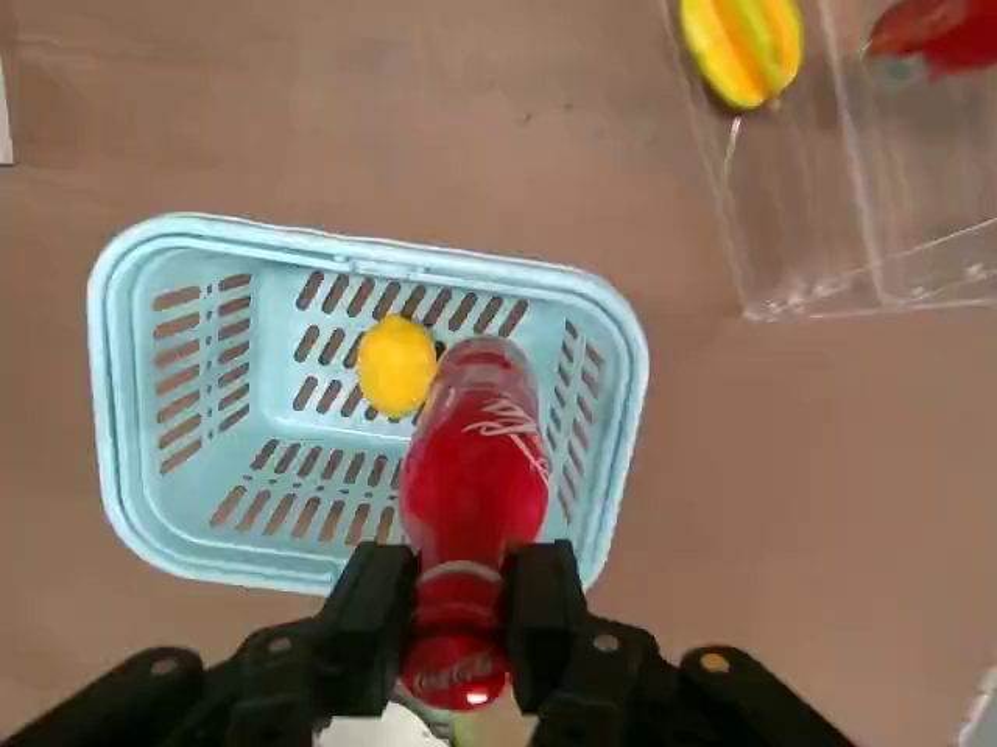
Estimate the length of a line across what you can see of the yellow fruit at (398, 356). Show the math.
True size ≈ 7.7 cm
Edges: (373, 408), (414, 324)
Apparent size = √((414 − 373)² + (408 − 324)²) = 93 px
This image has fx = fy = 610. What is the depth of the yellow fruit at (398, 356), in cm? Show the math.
Distance from the camera = focal length × true size / apparent size = 610 × 7.7 / 93 = 50.5 cm
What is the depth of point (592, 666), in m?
0.094
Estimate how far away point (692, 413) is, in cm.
55.1
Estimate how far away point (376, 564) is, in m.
0.125
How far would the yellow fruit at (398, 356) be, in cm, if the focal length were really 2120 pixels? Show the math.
Distance from the camera = focal length × true size / apparent size = 2120 × 7.7 / 93 = 175.5 cm
